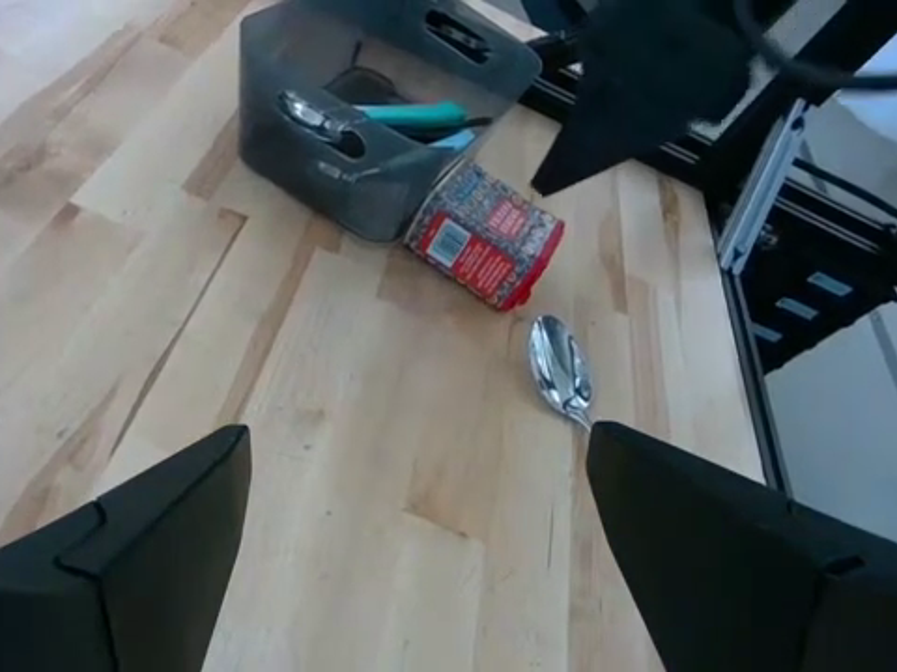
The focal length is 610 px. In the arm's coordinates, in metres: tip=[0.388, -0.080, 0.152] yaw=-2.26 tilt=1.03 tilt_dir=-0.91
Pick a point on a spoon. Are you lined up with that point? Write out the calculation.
Spoon: pixel (561, 370)
Spot straight below the gripper: (250, 630)
Gap right in the picture ≈ 0.166 m
Gap up in the picture ≈ 0.151 m
Picture right, in the arm's axes = (cos(yaw), sin(yaw)) = (cos(-2.26), sin(-2.26)) = (-0.636, -0.772)
Picture up, in the arm's axes = (-sin(yaw), cos(yaw)) = (0.772, -0.636)
Move = gap right · picture right + gap up · picture up = 0.166 · (-0.636, -0.772) + 0.151 · (0.772, -0.636) = (0.011, -0.224) m
Goal = tip + move = (0.388, -0.080) + (0.011, -0.224) = (0.399, -0.304) m
Length of the move = √(0.011² + (-0.224)²) = 0.224 m
Lined up (within 0.02 m)? 0.224 ≥ 0.02, so no
